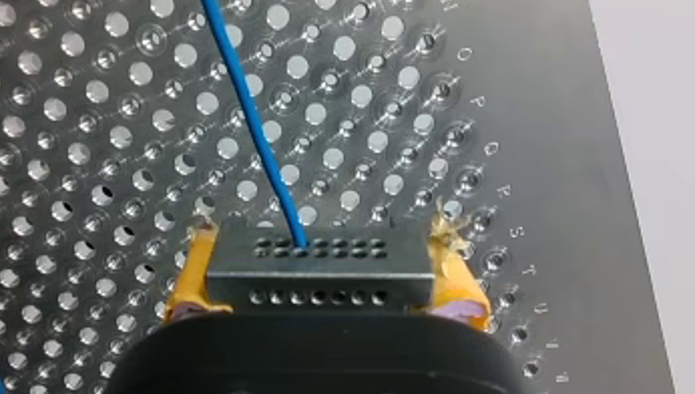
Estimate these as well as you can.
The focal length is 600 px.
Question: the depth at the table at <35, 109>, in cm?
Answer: 24.7 cm

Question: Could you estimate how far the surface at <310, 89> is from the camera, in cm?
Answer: 24.6 cm

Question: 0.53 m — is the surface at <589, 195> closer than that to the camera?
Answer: Yes

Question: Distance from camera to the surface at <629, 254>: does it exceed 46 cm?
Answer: No

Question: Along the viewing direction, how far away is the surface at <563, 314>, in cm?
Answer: 28.2 cm

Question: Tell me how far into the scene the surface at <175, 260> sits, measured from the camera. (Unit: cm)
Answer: 27.0 cm

